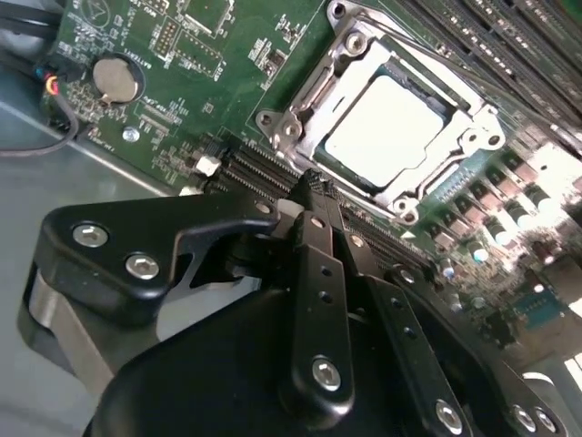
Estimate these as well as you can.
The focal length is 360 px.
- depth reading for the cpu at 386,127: 163 millimetres
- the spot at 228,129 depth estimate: 178 millimetres
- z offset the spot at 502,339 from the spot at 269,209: 110 millimetres
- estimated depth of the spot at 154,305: 69 millimetres
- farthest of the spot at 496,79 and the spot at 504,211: The spot at 504,211
